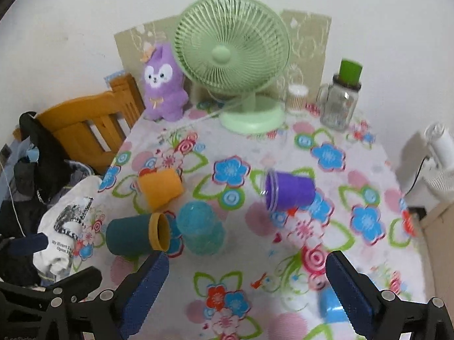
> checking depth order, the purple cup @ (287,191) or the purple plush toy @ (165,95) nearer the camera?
purple cup
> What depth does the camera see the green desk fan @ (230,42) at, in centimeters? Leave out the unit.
25.3
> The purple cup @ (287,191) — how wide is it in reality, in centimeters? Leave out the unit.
5.7
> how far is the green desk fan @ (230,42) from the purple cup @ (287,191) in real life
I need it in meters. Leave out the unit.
0.260
